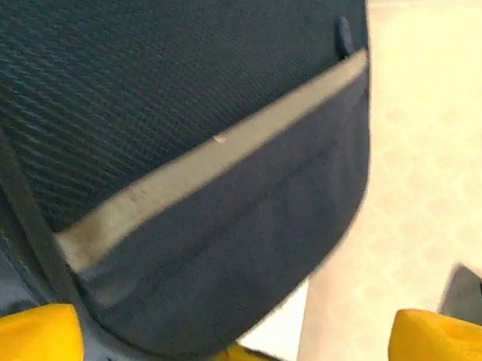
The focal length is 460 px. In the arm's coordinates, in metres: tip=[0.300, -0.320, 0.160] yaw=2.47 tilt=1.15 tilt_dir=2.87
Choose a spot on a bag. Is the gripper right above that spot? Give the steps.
Bag: at (114, 103)
Spot straight below the gripper: (83, 294)
Error right in the image ≈ 0.019 m
Error up in the image ≈ 0.048 m
Image right, in the arm's axes = (cos(yaw), sin(yaw)) = (cos(2.47), sin(2.47)) = (-0.783, 0.622)
Image up, in the arm's axes = (-sin(yaw), cos(yaw)) = (-0.622, -0.783)
Move = error right · image right + error up · image up = 0.019 · (-0.783, 0.622) + 0.048 · (-0.622, -0.783) = (-0.045, -0.026) m
Goal = tip + move = (0.300, -0.320) + (-0.045, -0.026) = (0.255, -0.346) m
Distance to move = √((-0.045)² + (-0.026)²) = 0.052 m
Lined up (within 0.02 m)? 0.052 ≥ 0.02, so no
